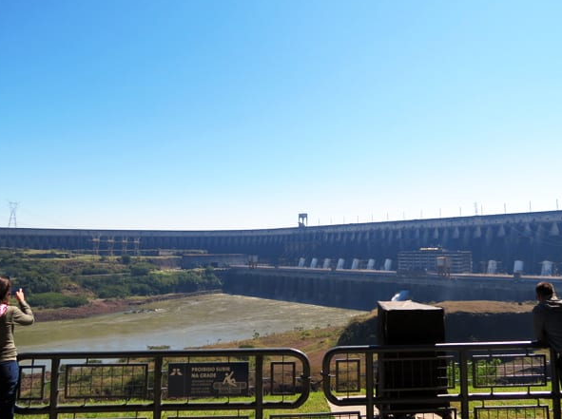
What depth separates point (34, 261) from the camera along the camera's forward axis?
69.6 m

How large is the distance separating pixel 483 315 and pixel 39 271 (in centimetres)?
5839

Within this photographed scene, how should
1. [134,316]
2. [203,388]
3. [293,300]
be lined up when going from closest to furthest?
[203,388], [134,316], [293,300]

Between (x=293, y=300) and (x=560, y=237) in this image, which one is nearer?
(x=560, y=237)

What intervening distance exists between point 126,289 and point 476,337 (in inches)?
1941

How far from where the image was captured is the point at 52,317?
50.2 metres

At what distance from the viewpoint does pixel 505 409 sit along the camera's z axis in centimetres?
498

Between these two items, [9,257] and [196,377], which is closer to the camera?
[196,377]

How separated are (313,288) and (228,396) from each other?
6474 centimetres

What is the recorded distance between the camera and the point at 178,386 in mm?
4708

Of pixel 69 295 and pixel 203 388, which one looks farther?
pixel 69 295

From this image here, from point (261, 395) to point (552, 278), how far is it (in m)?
48.0

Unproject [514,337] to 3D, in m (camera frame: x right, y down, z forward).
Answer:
(14.95, 8.21, 29.23)

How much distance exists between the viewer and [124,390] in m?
4.92

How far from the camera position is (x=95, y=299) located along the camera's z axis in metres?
59.1

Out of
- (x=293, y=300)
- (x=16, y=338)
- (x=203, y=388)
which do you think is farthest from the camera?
(x=293, y=300)

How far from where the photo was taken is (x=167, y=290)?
69.9m

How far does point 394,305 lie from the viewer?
5260mm

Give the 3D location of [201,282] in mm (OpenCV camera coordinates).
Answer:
(-13076, 12016, 75412)

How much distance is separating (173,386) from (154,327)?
44.0 m

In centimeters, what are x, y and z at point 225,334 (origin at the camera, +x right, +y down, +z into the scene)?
(-489, 1115, 4080)

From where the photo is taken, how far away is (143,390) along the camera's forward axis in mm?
4772

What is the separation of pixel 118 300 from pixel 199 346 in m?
29.9
